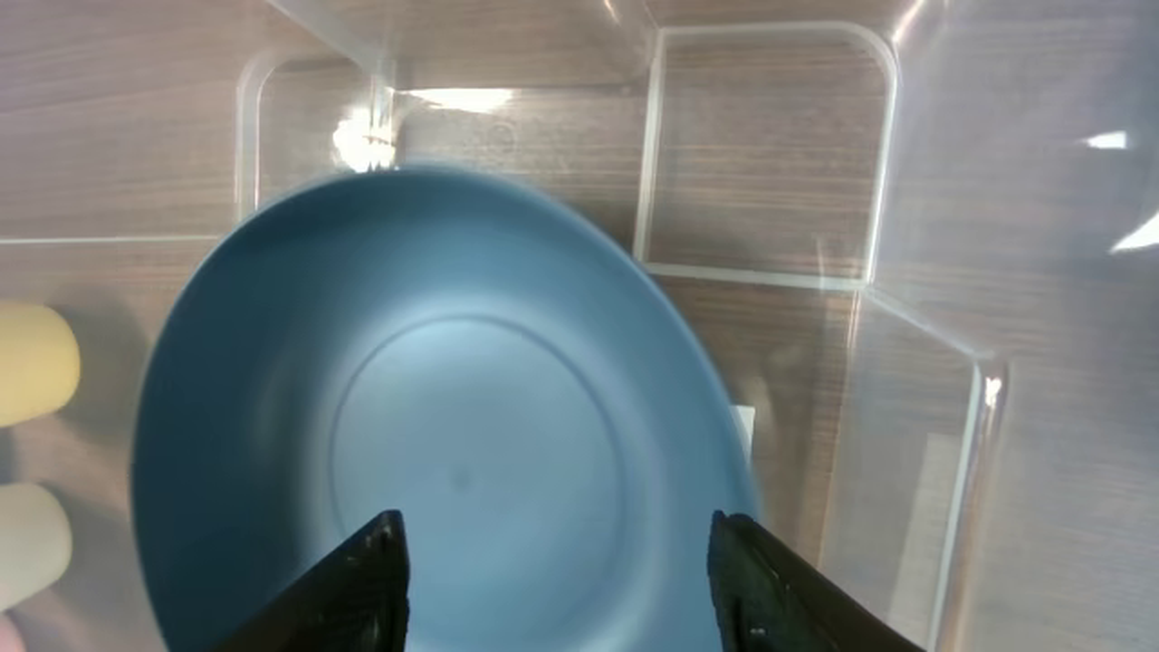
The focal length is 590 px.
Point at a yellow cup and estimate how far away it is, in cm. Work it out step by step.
Pixel: (38, 343)
Endpoints: (39, 306), (39, 413)
Size in pixels = 413 - 306 = 107 px
Real size ≈ 5.4 cm
Depth = focal length * real size / size in pixels = 590 * 5.4 / 107 = 29.8 cm
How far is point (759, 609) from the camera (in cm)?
7.5
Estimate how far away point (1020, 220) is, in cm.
16.4
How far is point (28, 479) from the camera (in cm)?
32.3
